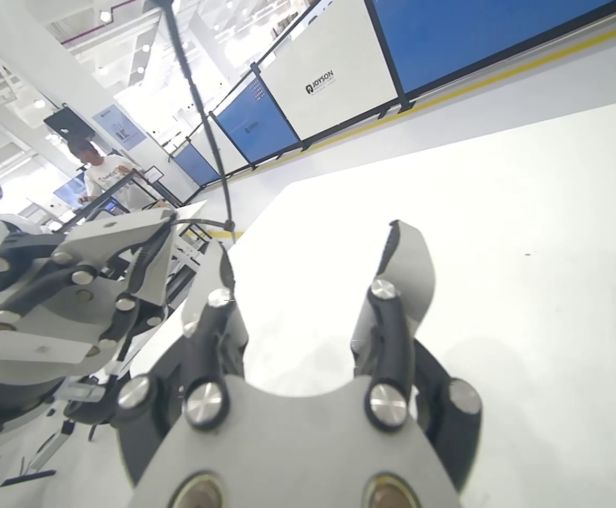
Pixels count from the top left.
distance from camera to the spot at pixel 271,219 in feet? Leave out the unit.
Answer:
1.9
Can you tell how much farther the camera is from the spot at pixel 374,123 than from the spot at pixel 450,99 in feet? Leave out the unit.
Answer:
1.7
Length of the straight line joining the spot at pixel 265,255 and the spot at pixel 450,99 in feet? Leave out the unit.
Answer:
7.1
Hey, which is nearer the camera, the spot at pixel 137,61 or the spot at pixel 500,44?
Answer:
spot at pixel 500,44
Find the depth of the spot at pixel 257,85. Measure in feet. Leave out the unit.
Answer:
8.7
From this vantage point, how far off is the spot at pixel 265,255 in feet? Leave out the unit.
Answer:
1.6
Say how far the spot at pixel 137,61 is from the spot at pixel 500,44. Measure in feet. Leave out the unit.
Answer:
20.2
